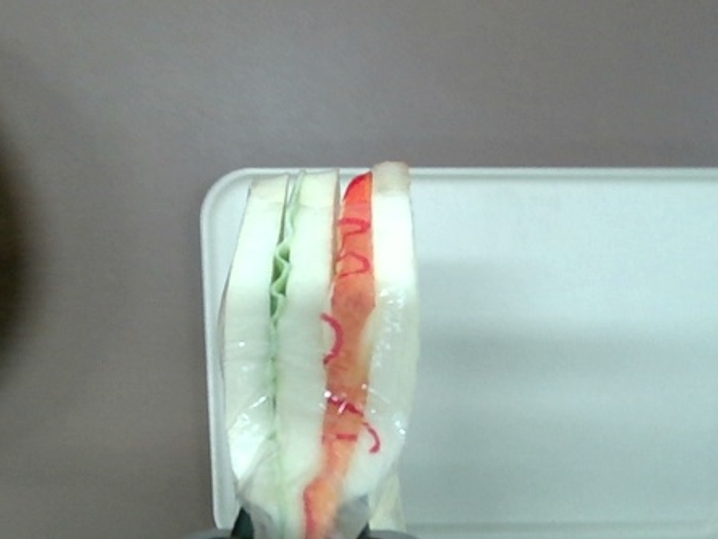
I'd like to know which is nearer the camera: the sandwich at 318,344 or the surface at 249,63. Answer in JSON.
Answer:
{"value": "sandwich at 318,344"}
Estimate the distance from the camera to the surface at 457,512. Answer in cm. Answer in JSON.
Answer:
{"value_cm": 43.1}
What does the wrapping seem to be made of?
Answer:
Clear plastic film
Which one is more in the foreground, the tray at 612,344 or the surface at 310,286? Answer in JSON.
Answer:
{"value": "surface at 310,286"}
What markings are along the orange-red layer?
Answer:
There are squiggly dark pink or red lines along it.
How far does the camera sit from the surface at 459,200 (cm)? Answer in JSON.
Answer:
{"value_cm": 41.0}
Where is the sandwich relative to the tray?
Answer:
The sandwich is over the left part of the white tray.
